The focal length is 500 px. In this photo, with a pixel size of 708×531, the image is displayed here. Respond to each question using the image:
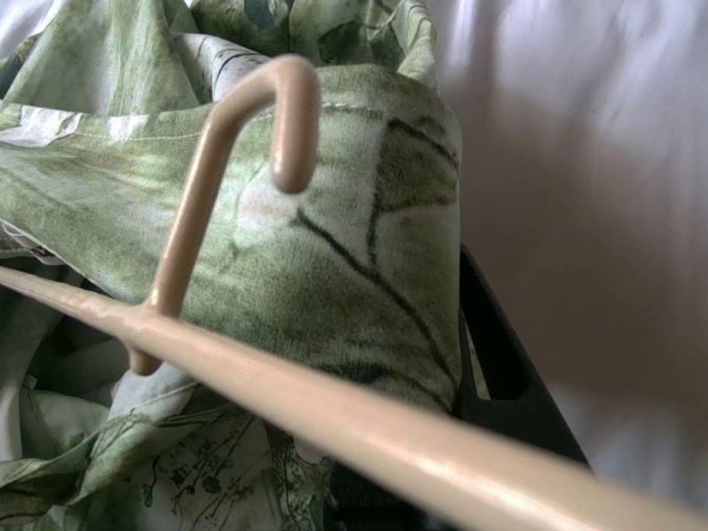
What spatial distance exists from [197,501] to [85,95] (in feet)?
0.608

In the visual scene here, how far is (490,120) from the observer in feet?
0.727

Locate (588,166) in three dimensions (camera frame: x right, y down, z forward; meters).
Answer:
(0.102, -0.043, 0.208)

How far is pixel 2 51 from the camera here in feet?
1.020

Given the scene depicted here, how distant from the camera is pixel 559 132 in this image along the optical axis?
21.2 cm

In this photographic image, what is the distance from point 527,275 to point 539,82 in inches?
3.38

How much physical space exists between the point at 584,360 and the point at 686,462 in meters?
0.056

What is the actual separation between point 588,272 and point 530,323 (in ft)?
0.109

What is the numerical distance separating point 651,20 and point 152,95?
201 mm

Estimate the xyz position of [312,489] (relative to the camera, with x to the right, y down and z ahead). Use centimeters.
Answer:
(-1.8, 9.9, 21.9)

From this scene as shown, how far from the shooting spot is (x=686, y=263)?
0.640 ft

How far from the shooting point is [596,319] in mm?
206

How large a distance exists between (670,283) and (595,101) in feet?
0.274

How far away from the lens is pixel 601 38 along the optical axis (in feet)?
0.679

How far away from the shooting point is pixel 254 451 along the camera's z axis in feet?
0.784

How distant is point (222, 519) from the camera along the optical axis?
0.773 feet

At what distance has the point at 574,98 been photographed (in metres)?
0.210

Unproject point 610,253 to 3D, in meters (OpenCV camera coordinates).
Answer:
(0.109, -0.005, 0.205)
